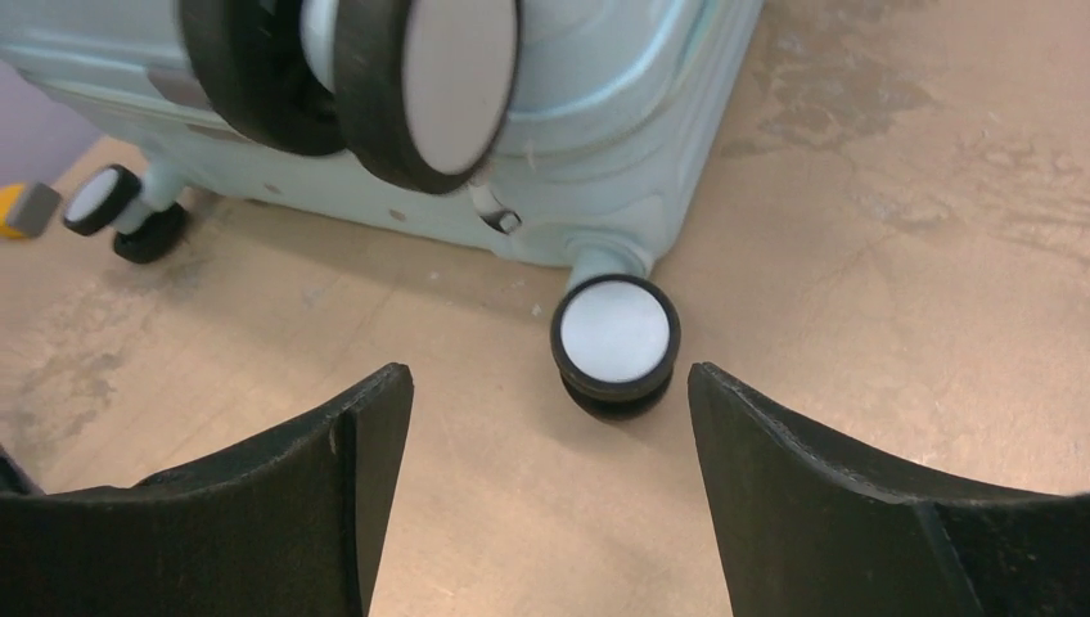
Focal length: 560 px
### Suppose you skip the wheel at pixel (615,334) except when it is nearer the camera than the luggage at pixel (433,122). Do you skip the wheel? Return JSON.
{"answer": "yes"}

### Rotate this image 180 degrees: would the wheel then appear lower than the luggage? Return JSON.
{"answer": "no"}

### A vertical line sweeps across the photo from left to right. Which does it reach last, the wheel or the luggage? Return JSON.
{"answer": "the wheel"}

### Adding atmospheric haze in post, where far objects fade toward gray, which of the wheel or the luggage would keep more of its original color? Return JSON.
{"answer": "the luggage"}

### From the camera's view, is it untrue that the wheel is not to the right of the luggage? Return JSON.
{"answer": "yes"}

